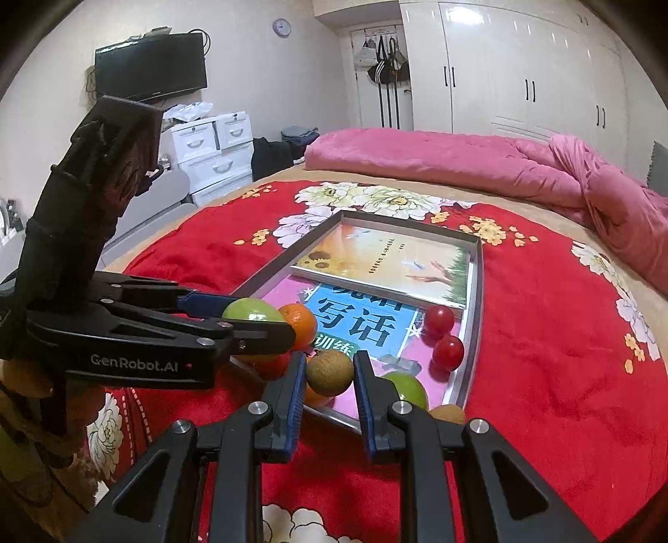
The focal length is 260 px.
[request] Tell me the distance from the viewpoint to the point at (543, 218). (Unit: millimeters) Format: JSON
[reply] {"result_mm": 434}
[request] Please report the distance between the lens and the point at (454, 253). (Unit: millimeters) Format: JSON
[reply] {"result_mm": 316}
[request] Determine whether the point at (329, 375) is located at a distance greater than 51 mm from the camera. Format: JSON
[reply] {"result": true}
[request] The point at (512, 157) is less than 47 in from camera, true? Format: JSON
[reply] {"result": true}
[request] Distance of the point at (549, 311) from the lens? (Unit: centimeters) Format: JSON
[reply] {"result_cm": 21.1}
